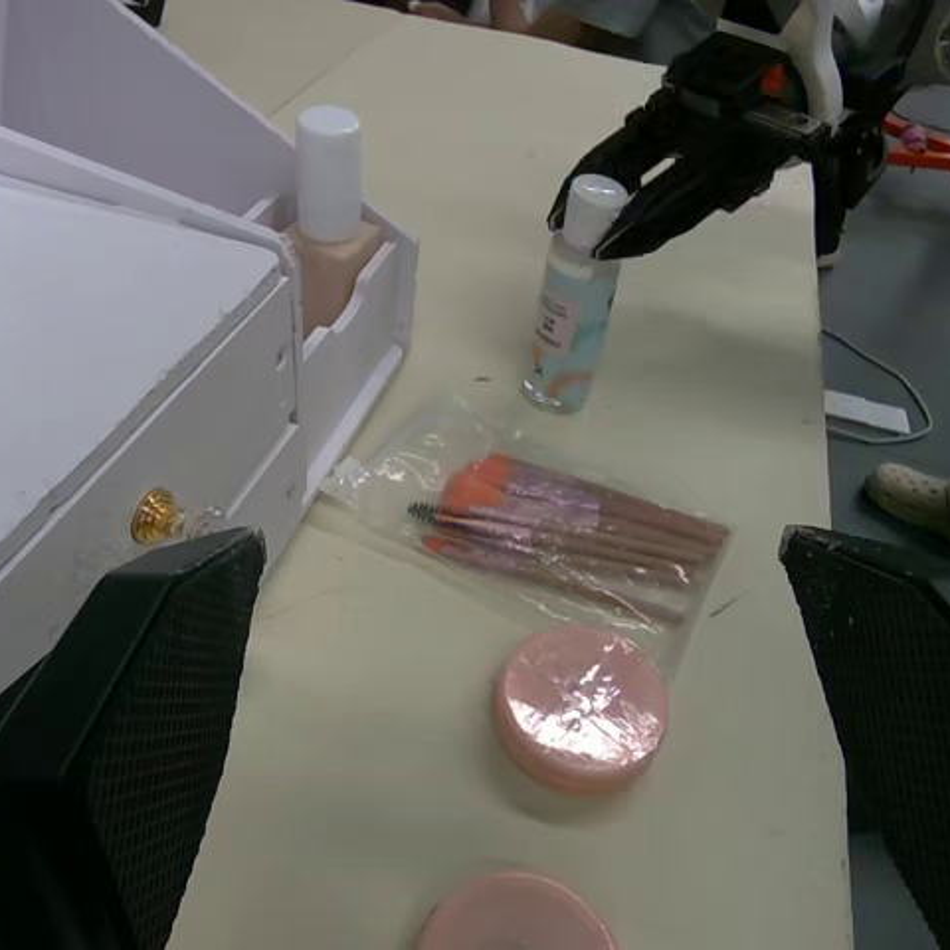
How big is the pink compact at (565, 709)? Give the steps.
True span ≈ 5.3 cm
Edges: (495, 709), (665, 709)
Span in pixels = 665 − 495 = 170 px
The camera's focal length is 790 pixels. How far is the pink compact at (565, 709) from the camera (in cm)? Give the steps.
Distance = focal length × true span / span in pixels = 790 × 5.3 / 170 = 24.6 cm
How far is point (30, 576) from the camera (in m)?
0.14
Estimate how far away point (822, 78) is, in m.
0.30
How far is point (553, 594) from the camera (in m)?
0.28
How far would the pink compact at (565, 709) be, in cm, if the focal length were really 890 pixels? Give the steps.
Distance = focal length × true span / span in pixels = 890 × 5.3 / 170 = 27.7 cm
